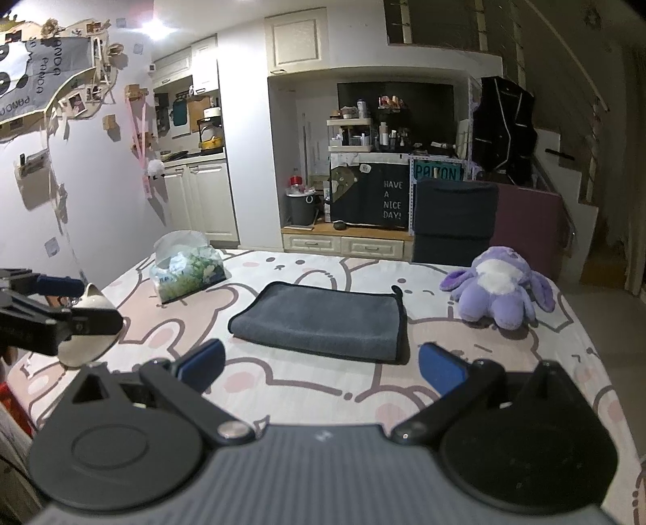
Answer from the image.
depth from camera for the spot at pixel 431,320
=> About 53.5 centimeters
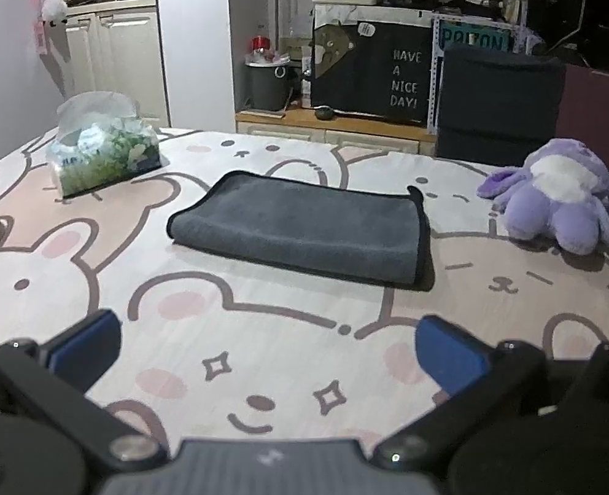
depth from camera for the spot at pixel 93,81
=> About 255.3 centimeters
